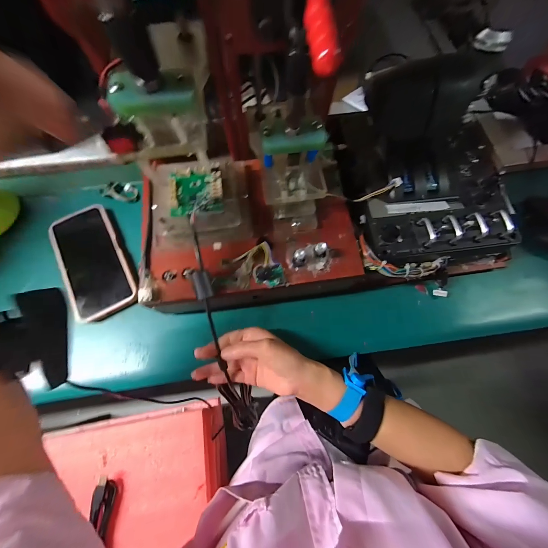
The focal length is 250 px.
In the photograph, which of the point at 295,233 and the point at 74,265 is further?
the point at 74,265

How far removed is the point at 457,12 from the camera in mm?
509

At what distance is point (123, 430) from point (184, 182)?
44.5 centimetres

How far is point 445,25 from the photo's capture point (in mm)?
529

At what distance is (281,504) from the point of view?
21.2 centimetres

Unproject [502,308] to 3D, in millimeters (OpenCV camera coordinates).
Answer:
(334, 50, 358)

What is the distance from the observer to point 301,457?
0.366 meters

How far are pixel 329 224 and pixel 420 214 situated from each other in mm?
118

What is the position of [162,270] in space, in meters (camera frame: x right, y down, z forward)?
(-0.126, -0.004, 0.276)

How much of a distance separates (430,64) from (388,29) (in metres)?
0.421

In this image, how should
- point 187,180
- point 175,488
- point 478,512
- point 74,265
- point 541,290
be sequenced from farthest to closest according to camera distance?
point 74,265 > point 175,488 > point 541,290 > point 187,180 > point 478,512

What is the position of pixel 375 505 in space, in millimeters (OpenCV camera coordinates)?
(83, 189, 201)

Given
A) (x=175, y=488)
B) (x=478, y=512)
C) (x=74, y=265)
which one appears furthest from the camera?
(x=74, y=265)

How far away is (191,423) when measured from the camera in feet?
1.475

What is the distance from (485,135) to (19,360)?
0.653m

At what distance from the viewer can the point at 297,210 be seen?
28.3 cm

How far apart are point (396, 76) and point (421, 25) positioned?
1.317 ft

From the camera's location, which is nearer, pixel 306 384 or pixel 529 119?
pixel 306 384

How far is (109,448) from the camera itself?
428 millimetres

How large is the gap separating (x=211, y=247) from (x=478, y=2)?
2.263 ft

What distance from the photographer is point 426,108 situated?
283mm

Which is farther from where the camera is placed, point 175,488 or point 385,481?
point 175,488

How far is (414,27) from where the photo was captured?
0.509 m
